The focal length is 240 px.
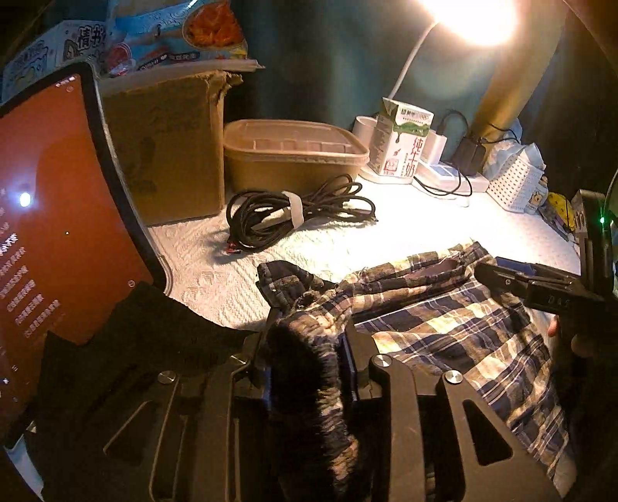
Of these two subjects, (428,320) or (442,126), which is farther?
(442,126)

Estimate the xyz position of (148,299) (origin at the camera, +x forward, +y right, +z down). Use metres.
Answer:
(0.102, -0.081, 0.023)

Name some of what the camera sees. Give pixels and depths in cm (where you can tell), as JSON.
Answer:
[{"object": "lit desk lamp", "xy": [471, 15]}, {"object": "plaid pants", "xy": [443, 320], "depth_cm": 13.3}, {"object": "lidded container", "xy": [293, 151], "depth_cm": 21.0}, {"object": "cardboard box", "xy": [169, 146], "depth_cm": 14.7}, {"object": "tablet", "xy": [50, 216]}, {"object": "coiled black cable", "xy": [293, 216]}]

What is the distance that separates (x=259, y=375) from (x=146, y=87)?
0.190 m

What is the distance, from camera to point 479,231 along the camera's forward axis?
0.886 feet

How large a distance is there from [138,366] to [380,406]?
3.96 inches

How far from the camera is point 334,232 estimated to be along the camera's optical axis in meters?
0.216

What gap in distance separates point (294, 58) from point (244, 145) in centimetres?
15.3

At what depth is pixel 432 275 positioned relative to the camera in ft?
0.507

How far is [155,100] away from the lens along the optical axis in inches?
4.59

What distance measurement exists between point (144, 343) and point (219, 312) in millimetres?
62

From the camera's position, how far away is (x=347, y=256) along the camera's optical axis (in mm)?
195

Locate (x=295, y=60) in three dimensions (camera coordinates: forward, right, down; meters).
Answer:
(0.228, -0.013, -0.252)

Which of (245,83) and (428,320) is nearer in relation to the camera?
(428,320)

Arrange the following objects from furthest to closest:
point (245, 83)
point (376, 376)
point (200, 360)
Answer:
point (245, 83) → point (200, 360) → point (376, 376)

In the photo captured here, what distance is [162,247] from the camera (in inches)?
6.92

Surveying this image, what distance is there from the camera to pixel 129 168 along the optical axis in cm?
14.2

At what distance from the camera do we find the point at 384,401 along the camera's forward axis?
0.061 meters
